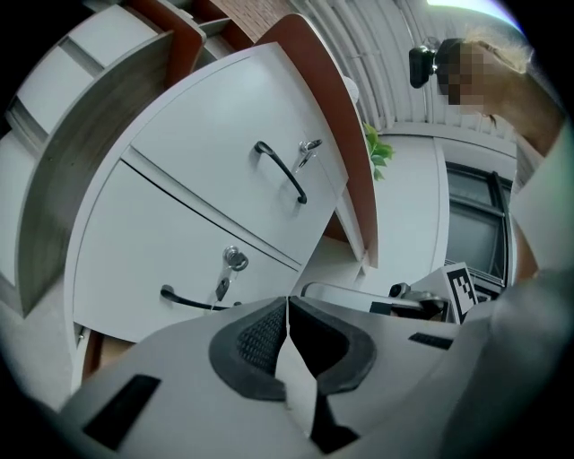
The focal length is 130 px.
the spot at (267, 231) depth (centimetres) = 19
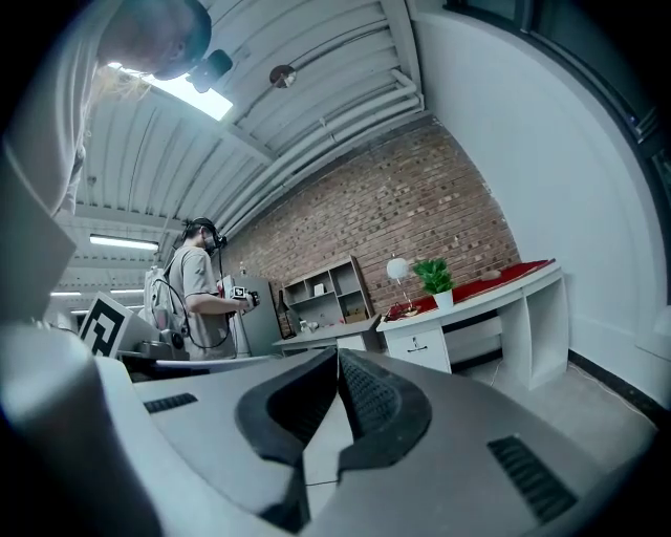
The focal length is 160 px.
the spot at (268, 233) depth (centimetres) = 213
